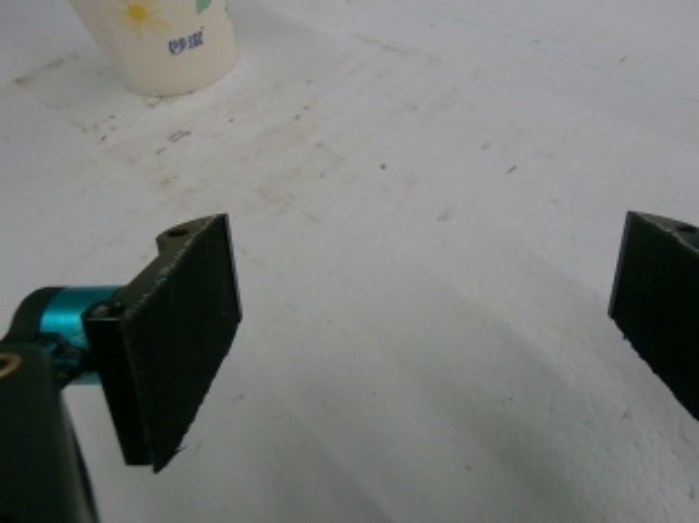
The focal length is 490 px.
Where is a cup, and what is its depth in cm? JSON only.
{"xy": [165, 41], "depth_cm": 18.7}
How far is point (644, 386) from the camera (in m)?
0.119
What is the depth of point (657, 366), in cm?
9.2
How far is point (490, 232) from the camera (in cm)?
15.0
